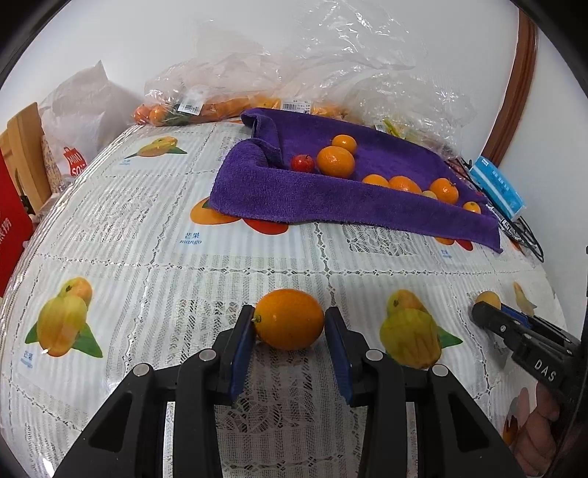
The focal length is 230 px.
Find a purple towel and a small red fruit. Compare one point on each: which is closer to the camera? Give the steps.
Purple towel: at (256, 185), depth ≈ 16.3 cm
Small red fruit: at (301, 163), depth ≈ 21.5 cm
Compare the depths: 16.3 < 21.5
Answer: purple towel
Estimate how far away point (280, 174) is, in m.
0.161
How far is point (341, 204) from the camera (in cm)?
18.0
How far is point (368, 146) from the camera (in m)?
0.328
